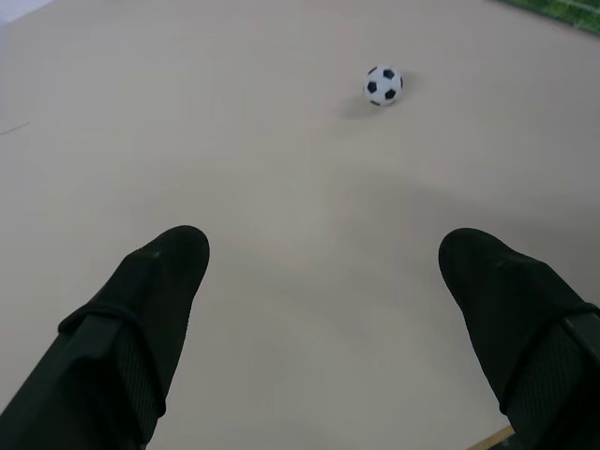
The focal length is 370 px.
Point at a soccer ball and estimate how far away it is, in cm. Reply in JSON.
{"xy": [383, 84], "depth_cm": 24.2}
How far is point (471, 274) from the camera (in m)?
0.09
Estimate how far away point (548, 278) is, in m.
0.07
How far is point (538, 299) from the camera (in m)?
0.07
